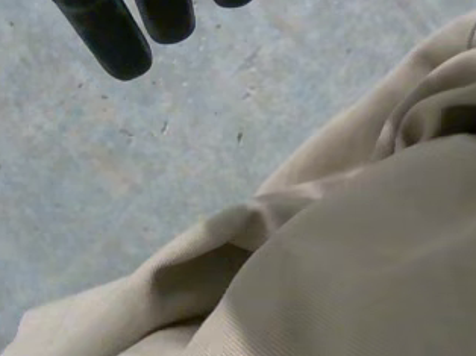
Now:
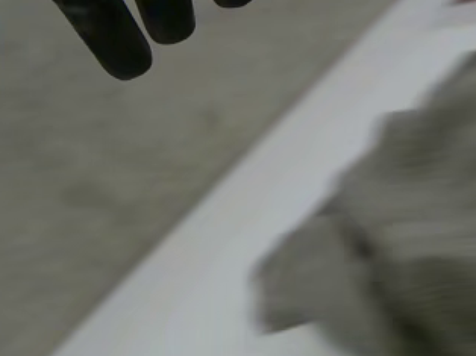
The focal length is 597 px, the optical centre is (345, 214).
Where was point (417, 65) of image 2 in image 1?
out of view
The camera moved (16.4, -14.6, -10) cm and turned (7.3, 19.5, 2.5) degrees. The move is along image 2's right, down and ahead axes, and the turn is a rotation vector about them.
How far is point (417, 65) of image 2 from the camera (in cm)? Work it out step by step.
Match in image 1: out of view, so can't triangulate
Estimated depth ≈ 65.5 cm
